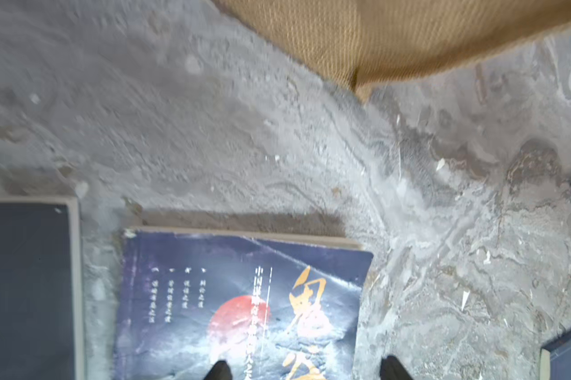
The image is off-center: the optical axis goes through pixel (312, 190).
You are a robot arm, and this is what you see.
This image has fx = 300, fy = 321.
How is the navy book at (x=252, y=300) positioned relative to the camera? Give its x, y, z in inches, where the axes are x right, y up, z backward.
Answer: -1.3, -2.2, -7.1
